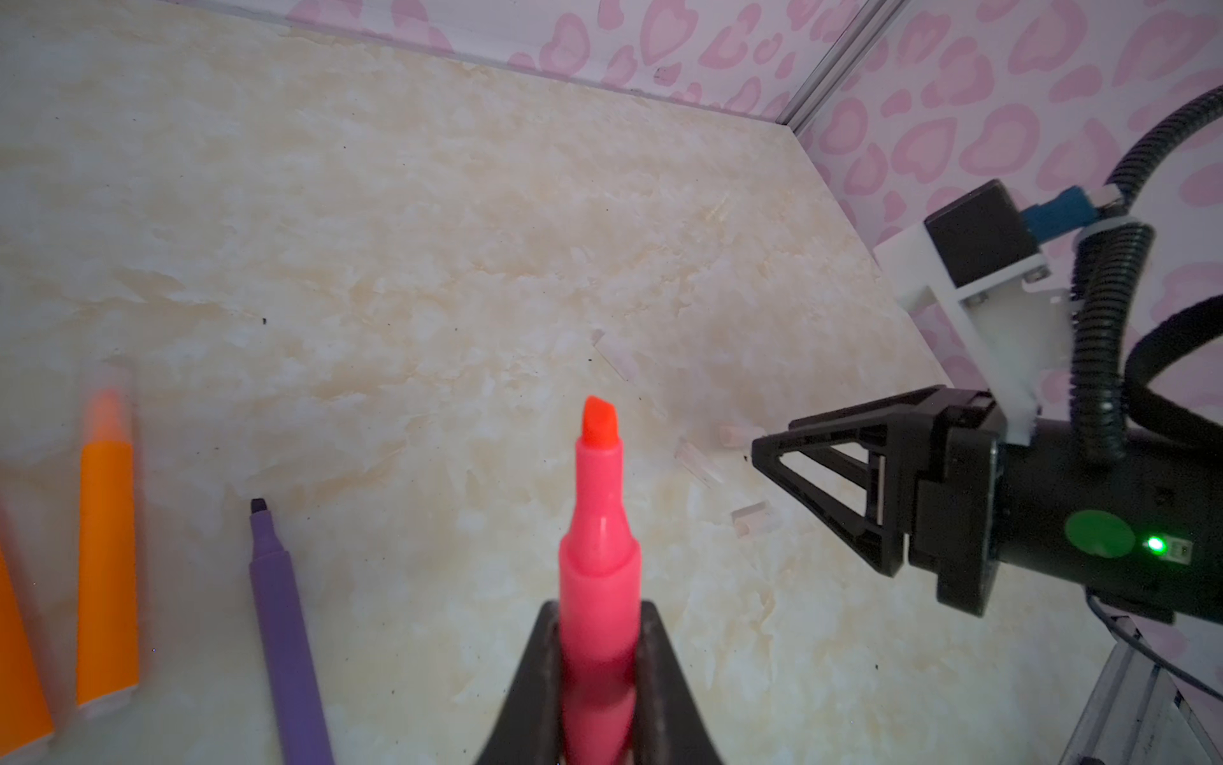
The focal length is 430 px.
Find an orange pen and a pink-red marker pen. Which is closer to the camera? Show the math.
Orange pen: pixel (108, 651), depth ≈ 16.0 cm
Pink-red marker pen: pixel (600, 551), depth ≈ 6.9 cm
Comparison: 6.9 < 16.0
Closer to the camera: pink-red marker pen
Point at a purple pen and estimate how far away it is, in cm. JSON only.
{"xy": [278, 607], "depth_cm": 18.5}
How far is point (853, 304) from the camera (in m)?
0.52
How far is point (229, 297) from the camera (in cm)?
23.9
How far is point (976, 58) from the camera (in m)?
0.51
